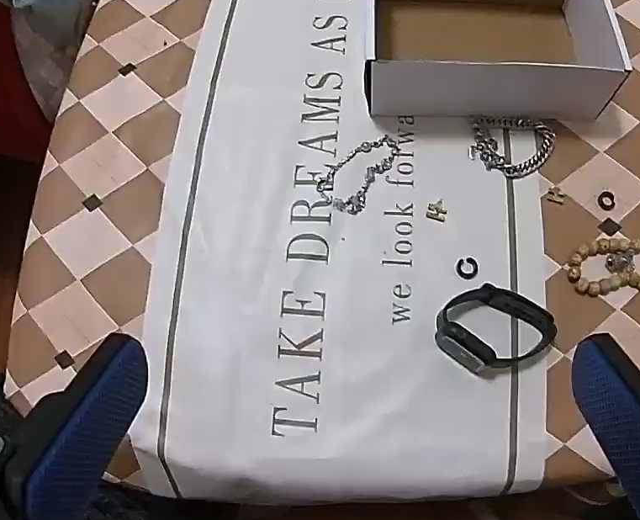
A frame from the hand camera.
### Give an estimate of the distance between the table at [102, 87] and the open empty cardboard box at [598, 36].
40.7 centimeters

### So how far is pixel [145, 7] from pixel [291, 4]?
14.2 centimeters

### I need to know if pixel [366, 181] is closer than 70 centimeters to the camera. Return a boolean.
true

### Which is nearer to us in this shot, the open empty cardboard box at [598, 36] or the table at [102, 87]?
the open empty cardboard box

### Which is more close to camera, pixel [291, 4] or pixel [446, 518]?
pixel [291, 4]

